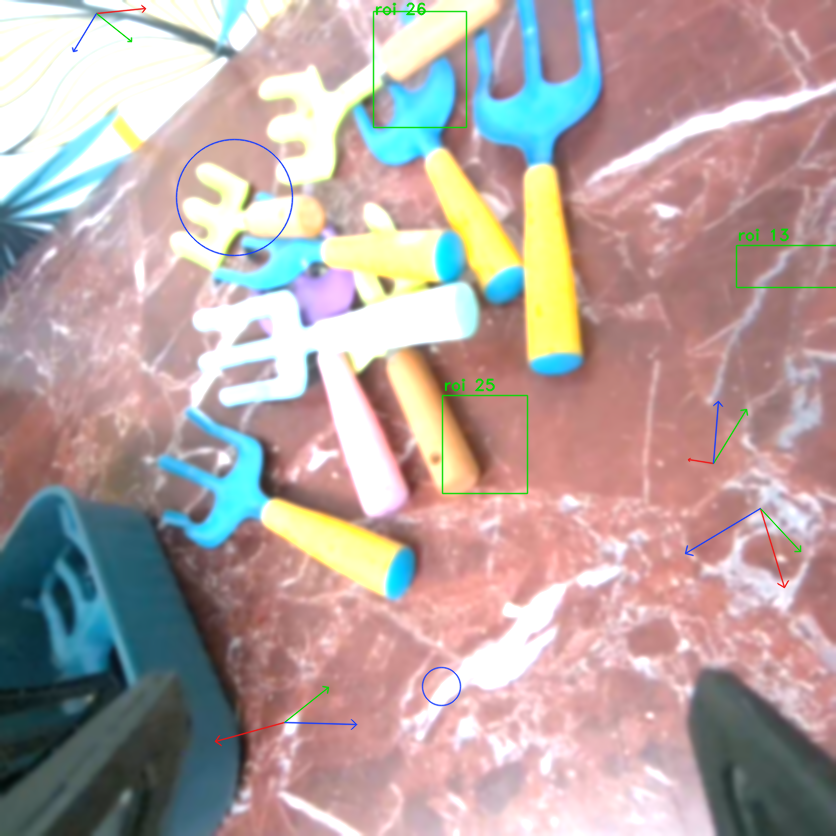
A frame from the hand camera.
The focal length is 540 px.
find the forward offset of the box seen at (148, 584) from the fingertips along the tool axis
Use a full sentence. The along-axis distance from the fingertips to the box seen at (148, 584) works out to 19.6 cm.
